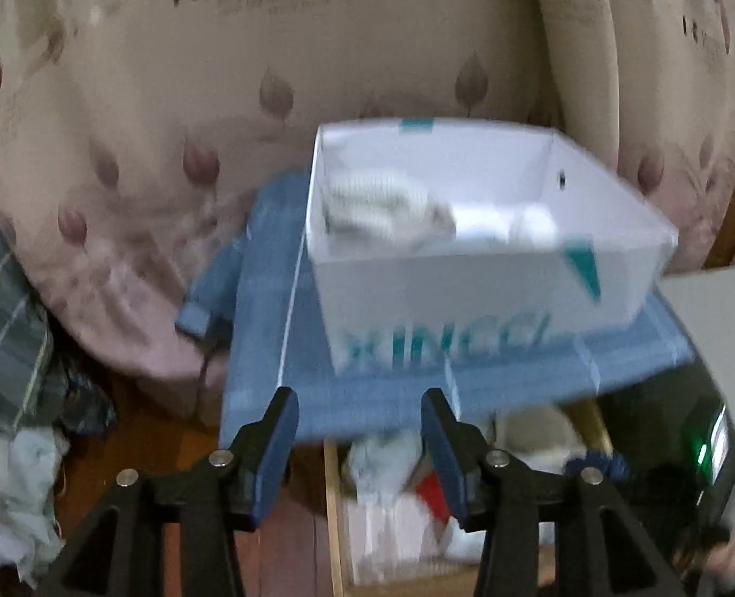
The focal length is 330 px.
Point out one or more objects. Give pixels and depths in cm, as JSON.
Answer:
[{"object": "white shoe box", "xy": [471, 280], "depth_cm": 18.9}, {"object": "leaf-print curtain", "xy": [150, 98], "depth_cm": 32.5}, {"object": "drawer", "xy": [335, 526], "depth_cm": 28.5}]

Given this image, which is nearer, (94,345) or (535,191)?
(535,191)

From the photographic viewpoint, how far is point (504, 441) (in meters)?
0.347

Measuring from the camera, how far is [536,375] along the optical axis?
0.226 m

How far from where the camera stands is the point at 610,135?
0.952 ft

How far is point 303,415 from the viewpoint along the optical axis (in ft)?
0.708

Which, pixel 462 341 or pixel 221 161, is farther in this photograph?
pixel 221 161

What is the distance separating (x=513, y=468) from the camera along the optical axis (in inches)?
2.72

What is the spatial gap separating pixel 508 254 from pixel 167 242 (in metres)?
0.500

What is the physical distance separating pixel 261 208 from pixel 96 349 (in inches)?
18.36

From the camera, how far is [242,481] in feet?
0.220

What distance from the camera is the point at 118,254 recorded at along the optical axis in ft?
1.455

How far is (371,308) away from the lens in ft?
0.653

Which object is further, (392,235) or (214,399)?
(214,399)

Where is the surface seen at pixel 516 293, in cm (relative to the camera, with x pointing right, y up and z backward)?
(9.8, 0.3, -20.0)

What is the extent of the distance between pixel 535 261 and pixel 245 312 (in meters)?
0.246

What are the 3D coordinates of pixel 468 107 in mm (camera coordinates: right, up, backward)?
(159, 298, -435)

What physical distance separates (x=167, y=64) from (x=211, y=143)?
0.152 meters
